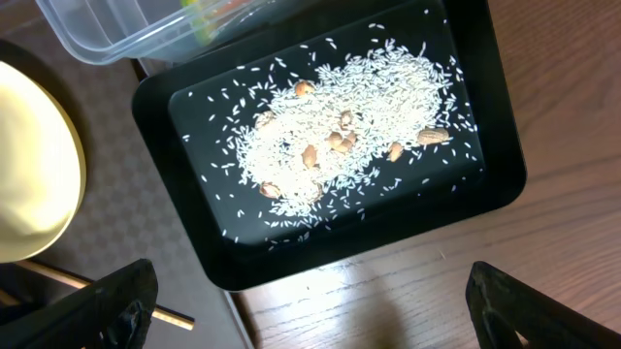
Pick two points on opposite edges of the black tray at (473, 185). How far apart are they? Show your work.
True size: about 27.6 cm
Opposite edges: (166, 185), (503, 76)
Size in pixels = sqrt((503 - 166)^2 + (185 - 76)^2) = 354 px
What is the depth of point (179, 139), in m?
0.282
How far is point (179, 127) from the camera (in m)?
0.281
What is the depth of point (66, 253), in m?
0.306
